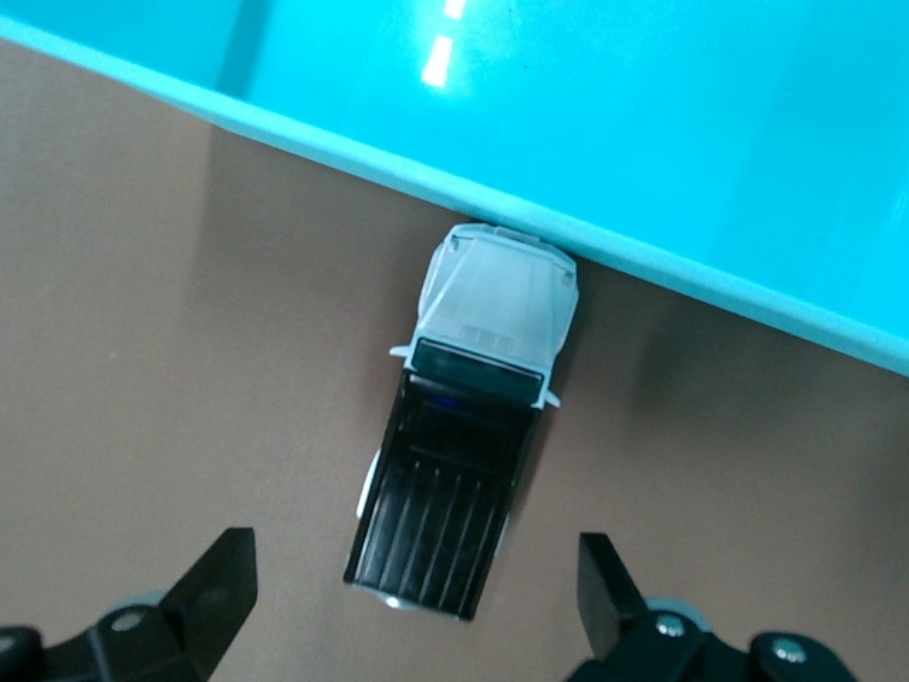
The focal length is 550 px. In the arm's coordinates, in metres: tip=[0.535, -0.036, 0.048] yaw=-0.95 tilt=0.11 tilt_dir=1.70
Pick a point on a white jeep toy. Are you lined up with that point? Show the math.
White jeep toy: pixel (469, 455)
Spot straight below the gripper: (424, 535)
Error right in the picture ≈ 0.014 m
Error up in the picture ≈ 0.025 m
Picture right, in the arm's axes = (cos(yaw), sin(yaw)) = (cos(-0.95), sin(-0.95)) = (0.582, -0.813)
Picture up, in the arm's axes = (-sin(yaw), cos(yaw)) = (0.813, 0.582)
Move = error right × picture right + error up × picture up = 0.014 × (0.582, -0.813) + 0.025 × (0.813, 0.582) = (0.028, 0.003) m
New position = tip + move = (0.535, -0.036) + (0.028, 0.003) = (0.563, -0.033) m
Distance to move = √(0.028² + 0.003²) = 0.028 m
Lined up (within 0.02 m)? 0.028 ≥ 0.02, so no
